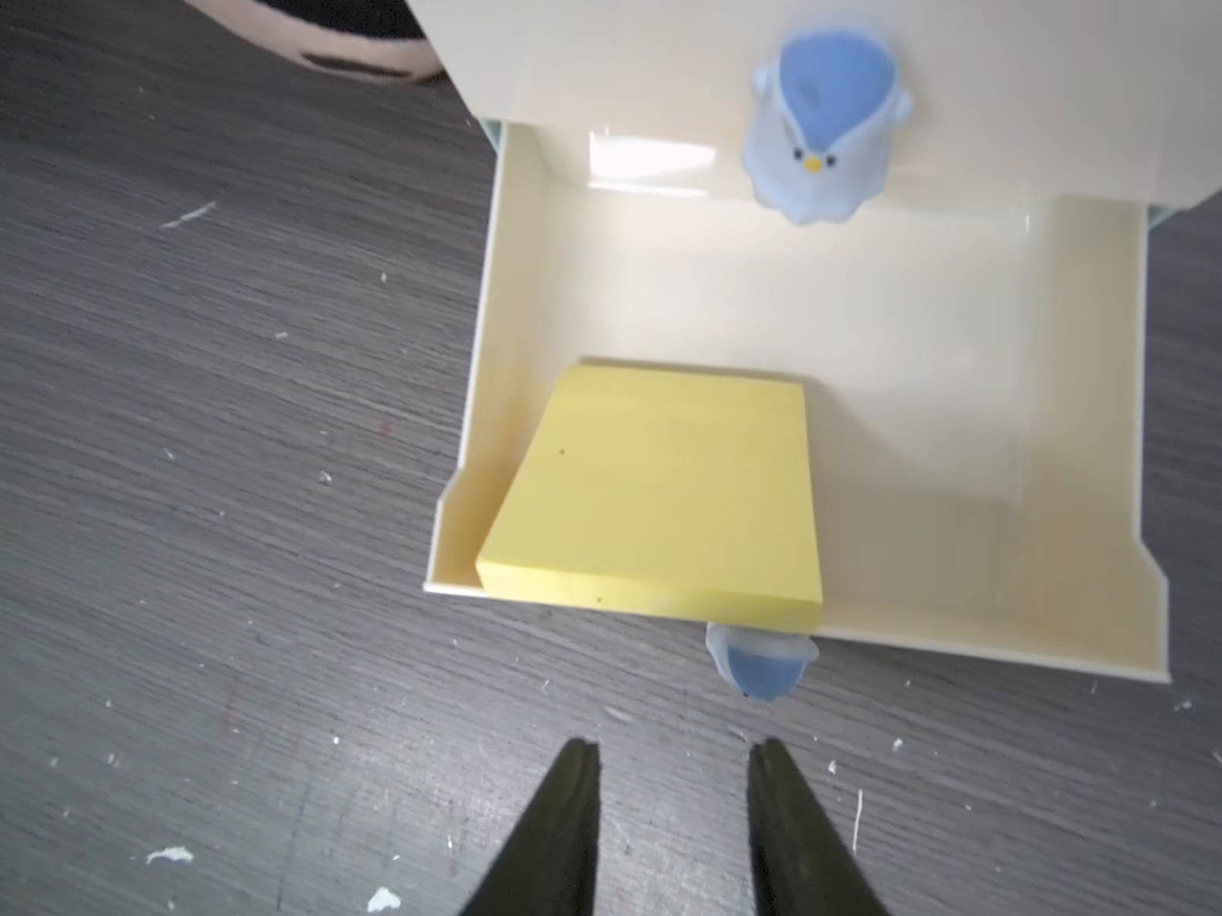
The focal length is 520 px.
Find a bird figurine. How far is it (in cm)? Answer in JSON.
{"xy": [836, 104], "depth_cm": 8.8}
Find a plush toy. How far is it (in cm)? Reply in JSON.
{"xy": [363, 40], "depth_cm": 14.5}
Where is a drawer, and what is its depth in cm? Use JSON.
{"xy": [954, 329], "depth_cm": 17.1}
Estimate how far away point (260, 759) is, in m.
0.175
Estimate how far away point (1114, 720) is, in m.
0.157
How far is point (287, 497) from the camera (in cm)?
18.5
